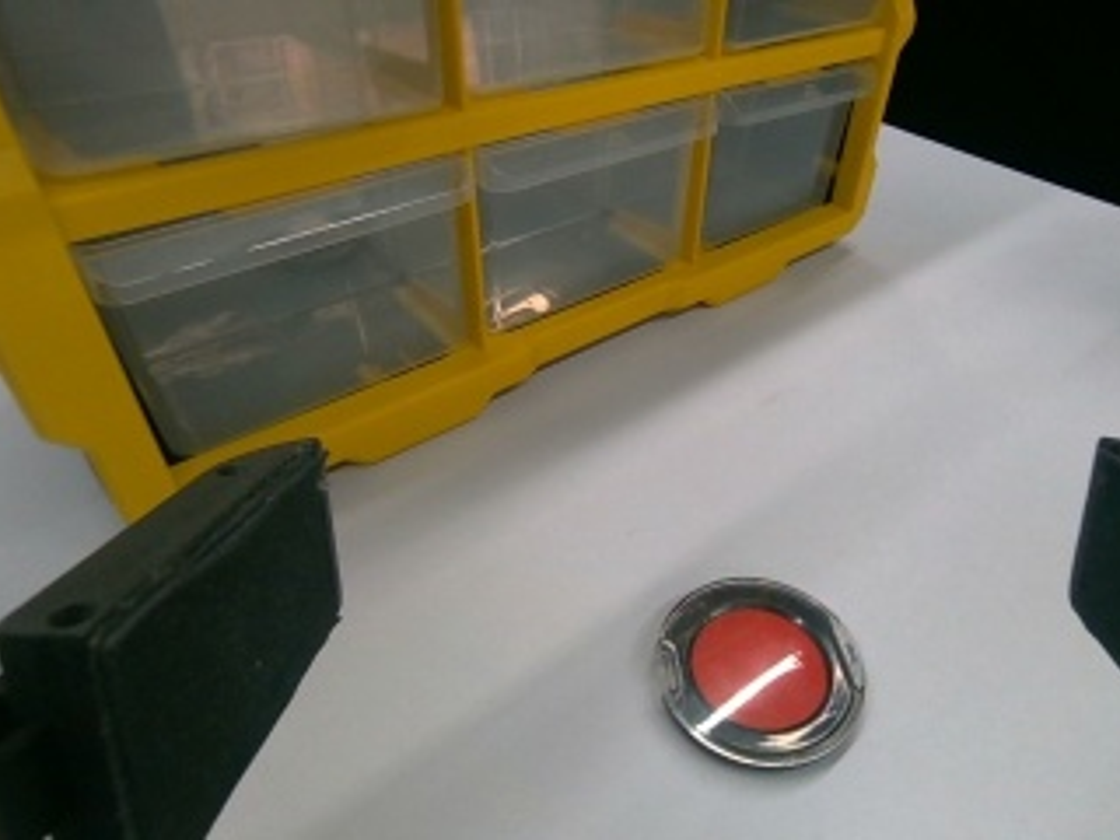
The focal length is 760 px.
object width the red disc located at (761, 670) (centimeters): 3.9
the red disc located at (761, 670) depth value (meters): 0.225
